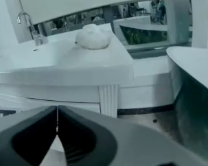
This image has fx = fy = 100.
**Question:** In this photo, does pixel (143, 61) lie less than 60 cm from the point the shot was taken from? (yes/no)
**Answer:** No

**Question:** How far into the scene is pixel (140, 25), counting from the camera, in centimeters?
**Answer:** 141.4 cm

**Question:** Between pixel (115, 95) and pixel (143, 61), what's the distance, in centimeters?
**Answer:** 83.4 cm

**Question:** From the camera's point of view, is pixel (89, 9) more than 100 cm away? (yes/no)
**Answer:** No

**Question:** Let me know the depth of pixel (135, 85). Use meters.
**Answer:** 0.911 m

